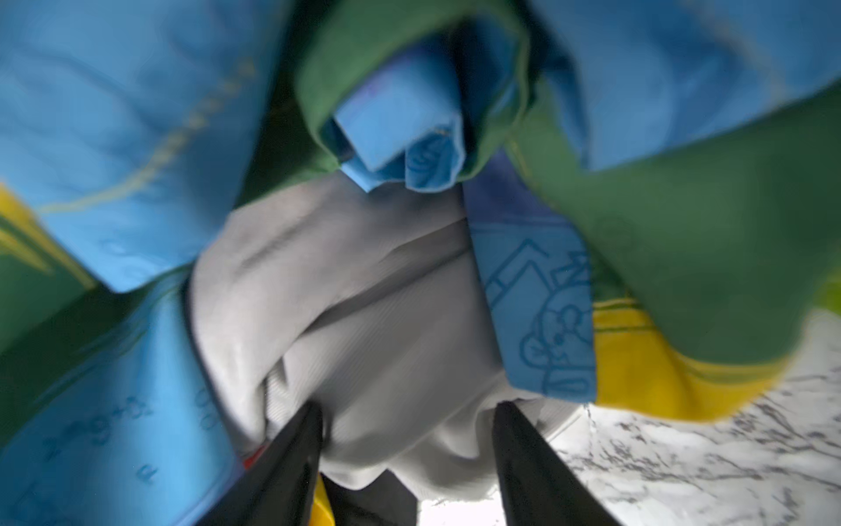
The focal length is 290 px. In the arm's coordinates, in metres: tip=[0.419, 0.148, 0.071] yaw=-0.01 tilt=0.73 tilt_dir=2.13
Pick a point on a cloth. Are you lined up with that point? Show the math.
Cloth: pixel (337, 298)
Spot straight below the gripper: (405, 420)
Error right in the picture ≈ -0.012 m
Error up in the picture ≈ 0.037 m
Picture right, in the arm's axes = (cos(yaw), sin(yaw)) = (cos(-0.01), sin(-0.01)) = (1.000, -0.010)
Picture up, in the arm's axes = (-sin(yaw), cos(yaw)) = (0.010, 1.000)
Move = error right × picture right + error up × picture up = -0.012 × (1.000, -0.010) + 0.037 × (0.010, 1.000) = (-0.012, 0.037) m
Goal = tip + move = (0.419, 0.148) + (-0.012, 0.037) = (0.407, 0.185) m
Length of the move = √((-0.012)² + 0.037²) = 0.039 m
Lined up (within 0.02 m)? 0.039 ≥ 0.02, so no
